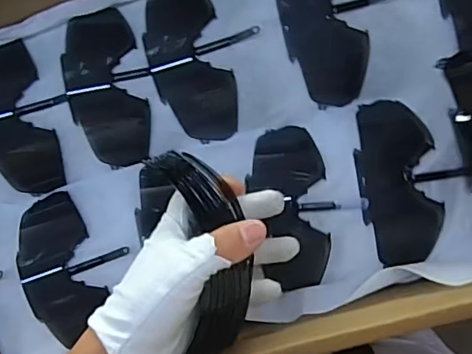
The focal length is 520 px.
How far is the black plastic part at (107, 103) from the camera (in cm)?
43.9
